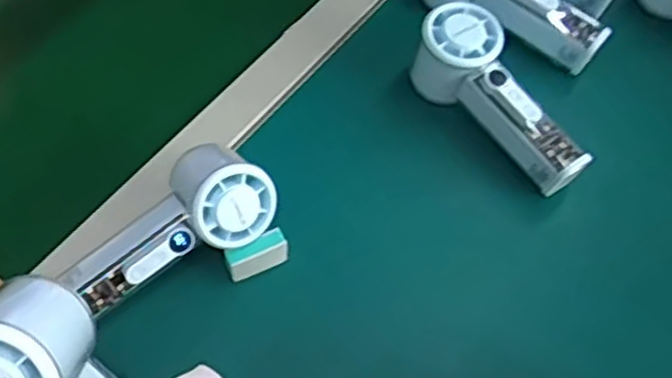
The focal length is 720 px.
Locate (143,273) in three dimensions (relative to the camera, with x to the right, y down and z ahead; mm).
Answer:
(-123, 53, 443)

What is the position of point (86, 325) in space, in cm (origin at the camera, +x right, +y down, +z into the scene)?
(-11.9, 6.4, 32.6)

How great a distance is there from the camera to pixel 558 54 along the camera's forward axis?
1.941 feet

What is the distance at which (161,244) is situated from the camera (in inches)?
17.56

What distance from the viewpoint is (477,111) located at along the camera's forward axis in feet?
1.803

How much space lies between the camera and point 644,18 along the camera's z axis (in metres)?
0.649

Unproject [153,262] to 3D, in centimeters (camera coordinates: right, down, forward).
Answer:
(-11.7, 4.7, 44.5)

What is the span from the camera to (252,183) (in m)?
0.454

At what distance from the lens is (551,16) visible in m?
0.575

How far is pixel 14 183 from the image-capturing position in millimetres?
593

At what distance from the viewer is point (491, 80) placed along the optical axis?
1.732 ft

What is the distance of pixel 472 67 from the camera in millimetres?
534
